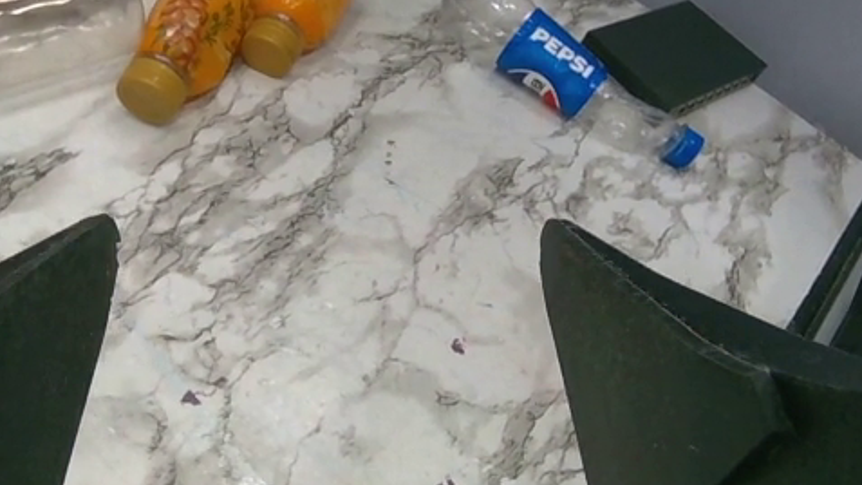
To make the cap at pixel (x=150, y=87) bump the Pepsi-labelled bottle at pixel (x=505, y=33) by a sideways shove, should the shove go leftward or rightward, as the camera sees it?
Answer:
rightward
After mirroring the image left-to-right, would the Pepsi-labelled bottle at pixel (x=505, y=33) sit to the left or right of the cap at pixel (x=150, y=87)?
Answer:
left
